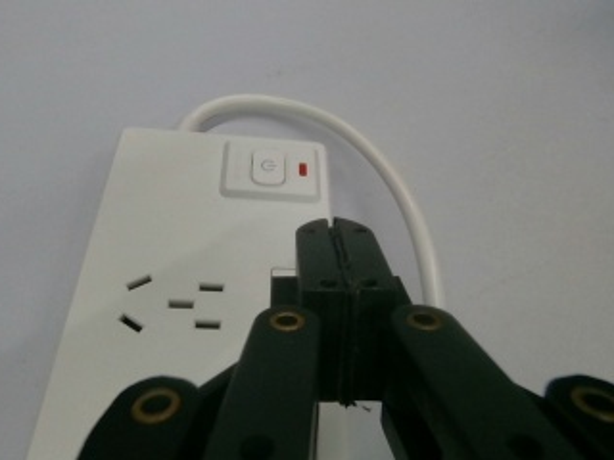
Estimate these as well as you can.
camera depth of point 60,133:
19.1 centimeters
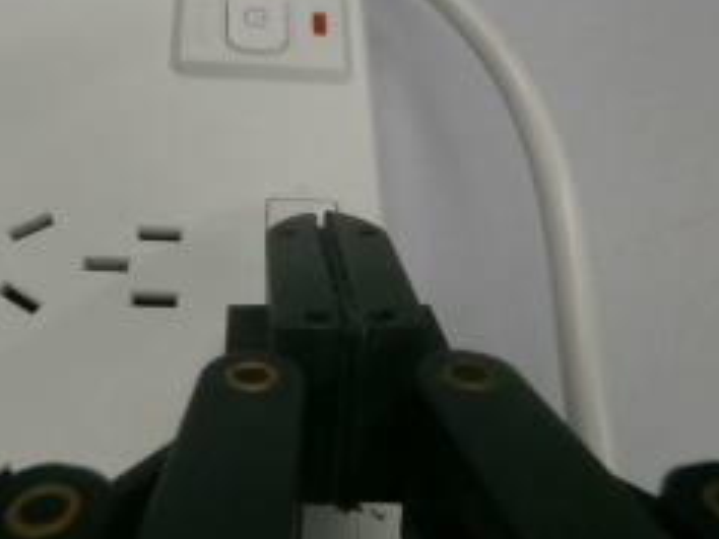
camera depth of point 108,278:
11.2 centimeters
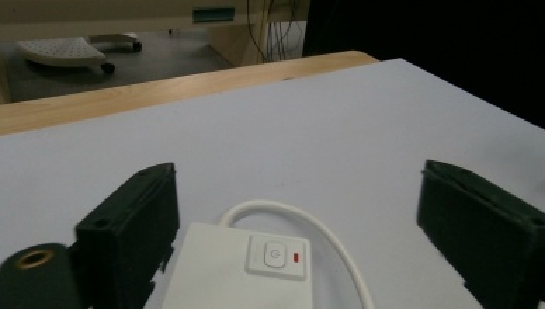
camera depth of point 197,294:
17.0 centimeters
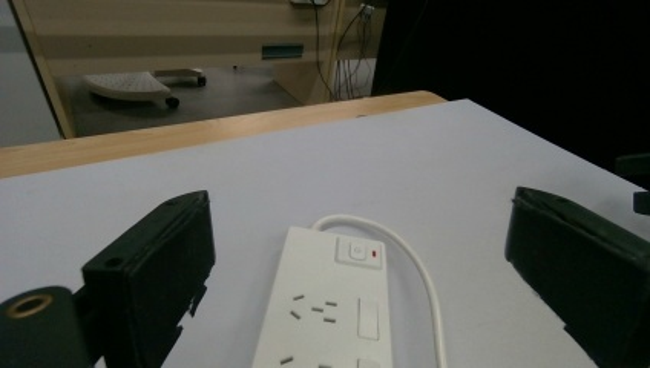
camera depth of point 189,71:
199.0 centimeters
